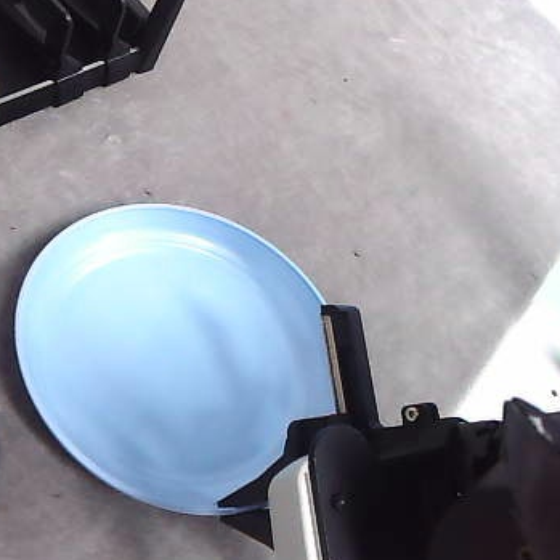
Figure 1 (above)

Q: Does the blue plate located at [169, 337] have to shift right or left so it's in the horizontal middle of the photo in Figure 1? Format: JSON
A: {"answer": "right"}
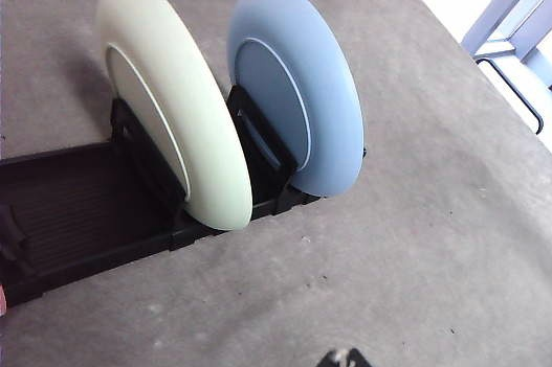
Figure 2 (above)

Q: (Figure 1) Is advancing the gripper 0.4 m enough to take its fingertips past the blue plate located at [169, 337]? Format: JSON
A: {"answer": true}
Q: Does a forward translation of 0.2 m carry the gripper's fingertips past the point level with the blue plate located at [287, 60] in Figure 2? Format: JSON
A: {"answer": false}
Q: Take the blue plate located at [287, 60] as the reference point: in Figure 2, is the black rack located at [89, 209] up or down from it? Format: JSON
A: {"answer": "down"}
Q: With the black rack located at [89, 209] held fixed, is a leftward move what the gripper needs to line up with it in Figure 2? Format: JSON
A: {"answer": true}
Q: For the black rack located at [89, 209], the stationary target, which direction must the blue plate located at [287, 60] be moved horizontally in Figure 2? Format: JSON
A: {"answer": "left"}
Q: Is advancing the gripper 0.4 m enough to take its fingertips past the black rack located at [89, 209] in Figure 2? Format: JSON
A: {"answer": true}
